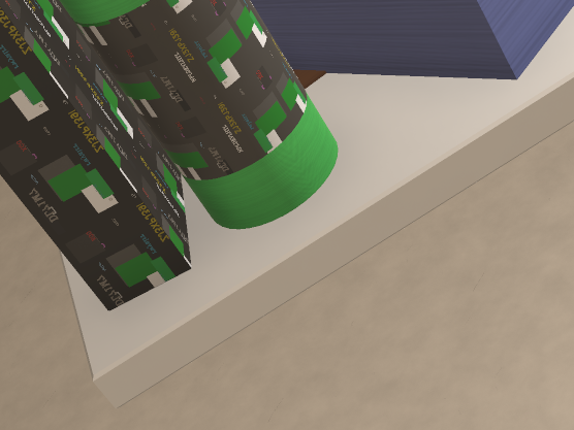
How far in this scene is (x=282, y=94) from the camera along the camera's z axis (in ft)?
2.551

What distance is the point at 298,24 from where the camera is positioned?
87.7 centimetres

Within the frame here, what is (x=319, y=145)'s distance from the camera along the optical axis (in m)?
0.802

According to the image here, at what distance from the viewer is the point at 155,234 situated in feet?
2.589

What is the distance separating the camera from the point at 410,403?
194.7 cm

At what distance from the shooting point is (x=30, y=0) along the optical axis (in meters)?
0.760

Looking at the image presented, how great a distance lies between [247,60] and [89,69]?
0.347ft

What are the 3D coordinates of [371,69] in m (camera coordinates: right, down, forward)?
(0.052, -0.090, 0.866)

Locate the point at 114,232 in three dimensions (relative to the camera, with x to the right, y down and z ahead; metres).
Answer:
(-0.098, 0.010, 0.785)

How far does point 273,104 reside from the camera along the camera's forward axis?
0.772 metres

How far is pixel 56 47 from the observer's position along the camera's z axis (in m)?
0.762

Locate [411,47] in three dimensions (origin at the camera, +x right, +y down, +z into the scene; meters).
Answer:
(0.073, -0.099, 0.824)

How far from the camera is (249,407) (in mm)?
2109
